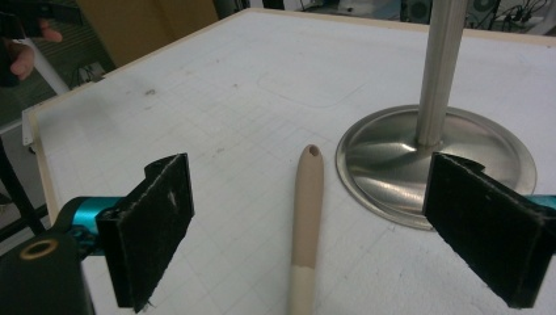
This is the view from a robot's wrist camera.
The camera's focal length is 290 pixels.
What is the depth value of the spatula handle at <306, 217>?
About 206 mm
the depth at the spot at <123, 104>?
About 458 mm
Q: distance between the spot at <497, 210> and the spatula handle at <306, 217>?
About 147 mm
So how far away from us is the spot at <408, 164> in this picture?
About 227 mm
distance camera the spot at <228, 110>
About 367 mm
